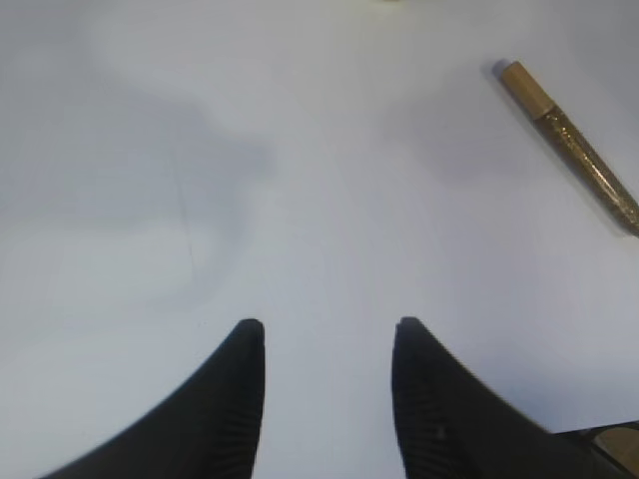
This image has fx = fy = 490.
Say how far the tool tip is from the gold pen.
Answer: 200 mm
